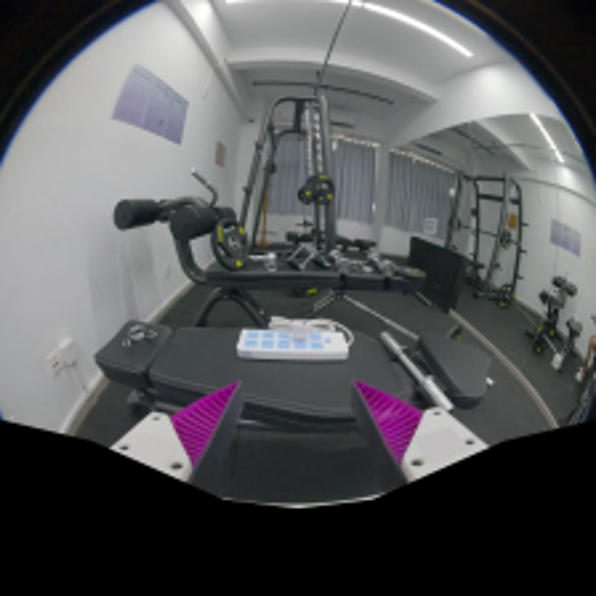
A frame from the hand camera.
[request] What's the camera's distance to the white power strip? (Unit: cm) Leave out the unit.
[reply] 63
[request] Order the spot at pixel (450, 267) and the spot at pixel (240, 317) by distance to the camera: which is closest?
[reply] spot at pixel (240, 317)
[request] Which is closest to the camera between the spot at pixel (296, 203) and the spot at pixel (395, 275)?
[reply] spot at pixel (395, 275)
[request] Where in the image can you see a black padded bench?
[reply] (200, 360)
